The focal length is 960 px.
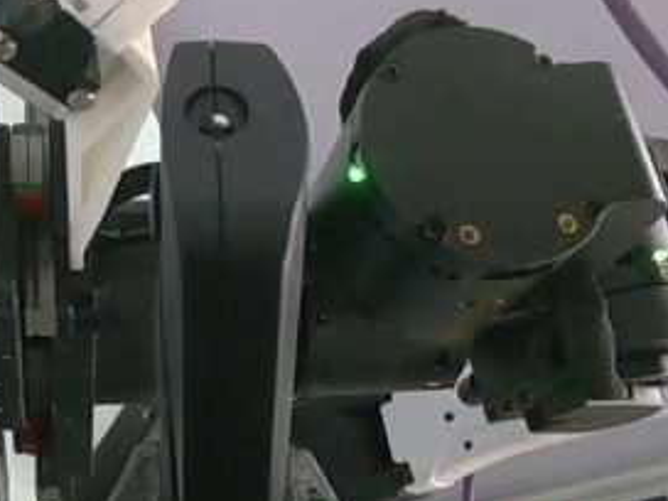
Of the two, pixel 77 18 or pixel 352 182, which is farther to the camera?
pixel 352 182

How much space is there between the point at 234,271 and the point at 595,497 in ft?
2.94

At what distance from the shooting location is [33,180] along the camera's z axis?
215mm

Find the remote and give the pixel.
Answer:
[234, 325]

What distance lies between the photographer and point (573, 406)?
27.2 cm

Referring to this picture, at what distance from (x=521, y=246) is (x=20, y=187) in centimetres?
11.1

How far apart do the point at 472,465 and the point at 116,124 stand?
1.247 feet

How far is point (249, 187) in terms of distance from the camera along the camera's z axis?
82 millimetres

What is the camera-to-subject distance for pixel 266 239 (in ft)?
0.27

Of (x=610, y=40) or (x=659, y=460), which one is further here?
(x=659, y=460)

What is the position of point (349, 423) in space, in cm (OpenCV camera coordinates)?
(0.8, 9.9, 54.7)

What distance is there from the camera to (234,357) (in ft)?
0.28

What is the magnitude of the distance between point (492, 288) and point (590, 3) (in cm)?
62.6

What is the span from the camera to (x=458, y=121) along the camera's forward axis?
8.00 inches

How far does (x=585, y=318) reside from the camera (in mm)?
264

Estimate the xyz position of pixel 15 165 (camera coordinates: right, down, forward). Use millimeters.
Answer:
(-73, -19, 216)

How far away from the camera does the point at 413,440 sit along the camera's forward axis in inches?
21.07
